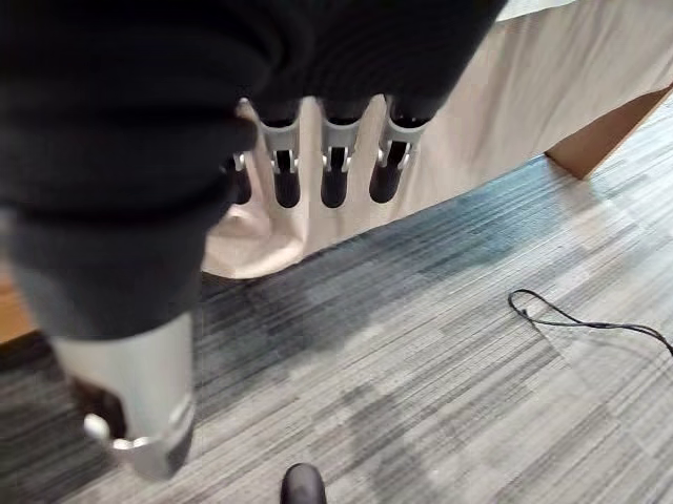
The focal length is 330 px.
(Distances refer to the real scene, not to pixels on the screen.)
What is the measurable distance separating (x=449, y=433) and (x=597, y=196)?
0.797 m

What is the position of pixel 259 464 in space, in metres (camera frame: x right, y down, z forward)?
(-0.113, 0.311, 0.529)

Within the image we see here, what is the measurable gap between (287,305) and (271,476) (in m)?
0.299

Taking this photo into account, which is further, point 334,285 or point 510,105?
point 334,285

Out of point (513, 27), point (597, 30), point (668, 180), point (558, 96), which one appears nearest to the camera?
point (513, 27)

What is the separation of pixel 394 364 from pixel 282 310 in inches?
9.71

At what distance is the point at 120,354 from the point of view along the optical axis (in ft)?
0.241

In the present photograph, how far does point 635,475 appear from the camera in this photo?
1.815 ft

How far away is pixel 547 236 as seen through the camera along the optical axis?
82.3 cm

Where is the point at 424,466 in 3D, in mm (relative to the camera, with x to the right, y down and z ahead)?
(156, 323, 544)

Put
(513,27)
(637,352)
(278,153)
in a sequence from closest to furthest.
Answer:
(278,153)
(513,27)
(637,352)

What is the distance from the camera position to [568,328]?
2.277 ft

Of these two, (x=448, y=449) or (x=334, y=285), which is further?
(x=334, y=285)

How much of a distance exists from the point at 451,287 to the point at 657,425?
1.435 ft

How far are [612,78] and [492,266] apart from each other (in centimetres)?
40.1

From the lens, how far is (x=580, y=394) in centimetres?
62.1

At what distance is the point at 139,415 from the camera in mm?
87

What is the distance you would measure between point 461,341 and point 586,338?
270mm

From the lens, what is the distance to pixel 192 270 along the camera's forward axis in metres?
0.073

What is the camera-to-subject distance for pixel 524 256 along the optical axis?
0.786m

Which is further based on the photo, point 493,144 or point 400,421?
point 400,421

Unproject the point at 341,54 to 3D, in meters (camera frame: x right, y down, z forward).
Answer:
(0.002, -0.046, 0.070)

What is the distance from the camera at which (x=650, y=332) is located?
70.2cm
